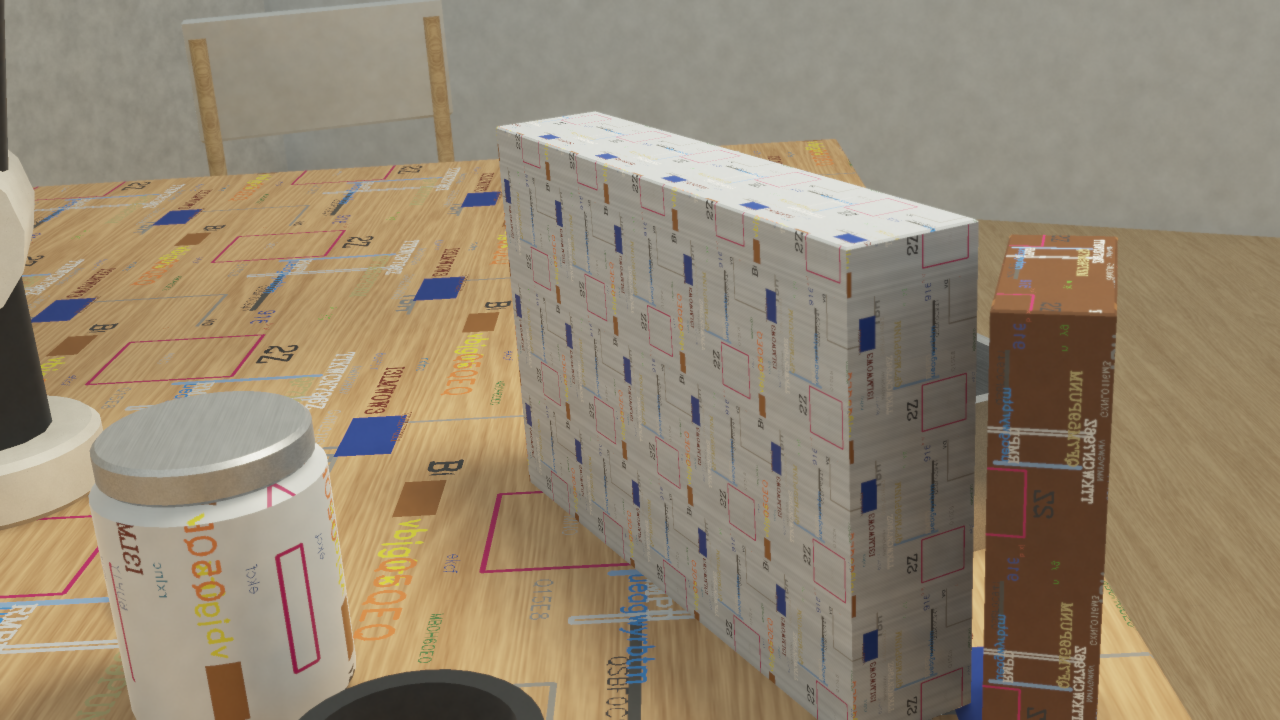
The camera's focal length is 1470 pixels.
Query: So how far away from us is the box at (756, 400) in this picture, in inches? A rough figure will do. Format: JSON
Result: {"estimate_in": 21}
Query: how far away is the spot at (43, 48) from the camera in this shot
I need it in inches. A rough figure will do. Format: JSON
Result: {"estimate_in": 169}
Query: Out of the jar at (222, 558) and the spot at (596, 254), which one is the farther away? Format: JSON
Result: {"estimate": "spot at (596, 254)"}
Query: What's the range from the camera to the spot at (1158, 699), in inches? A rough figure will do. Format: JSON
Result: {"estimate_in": 22}
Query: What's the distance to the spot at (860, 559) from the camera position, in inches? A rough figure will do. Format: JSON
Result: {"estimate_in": 20}
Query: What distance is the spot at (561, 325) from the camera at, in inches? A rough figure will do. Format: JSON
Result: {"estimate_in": 27}
